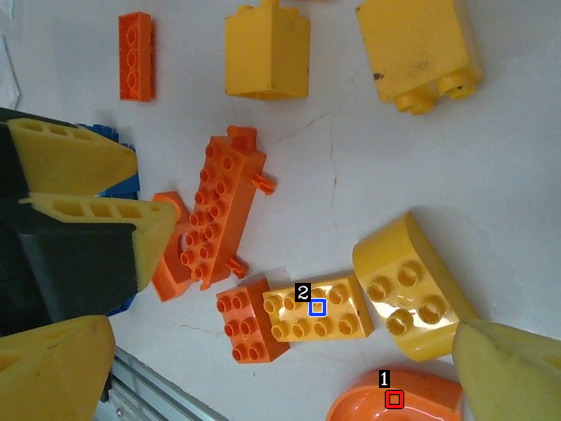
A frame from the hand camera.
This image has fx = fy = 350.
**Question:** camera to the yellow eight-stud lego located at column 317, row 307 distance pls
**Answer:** About 18.9 cm.

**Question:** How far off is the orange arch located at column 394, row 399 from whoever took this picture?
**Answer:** About 16.2 cm.

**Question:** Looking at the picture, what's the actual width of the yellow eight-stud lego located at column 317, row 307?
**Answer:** About 3.3 cm.

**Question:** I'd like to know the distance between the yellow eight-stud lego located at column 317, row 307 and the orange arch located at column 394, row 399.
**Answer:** About 5.7 cm.

